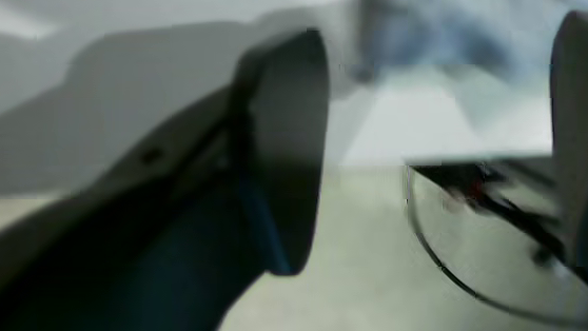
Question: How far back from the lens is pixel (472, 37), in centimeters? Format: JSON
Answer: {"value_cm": 16.6}

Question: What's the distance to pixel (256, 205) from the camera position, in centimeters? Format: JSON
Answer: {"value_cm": 9.3}

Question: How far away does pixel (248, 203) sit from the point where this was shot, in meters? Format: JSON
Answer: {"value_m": 0.093}

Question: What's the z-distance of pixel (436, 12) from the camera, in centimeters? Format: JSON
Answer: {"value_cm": 15.7}

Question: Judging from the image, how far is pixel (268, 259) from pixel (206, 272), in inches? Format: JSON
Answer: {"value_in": 0.6}

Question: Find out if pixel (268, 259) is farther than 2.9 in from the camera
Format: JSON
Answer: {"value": true}

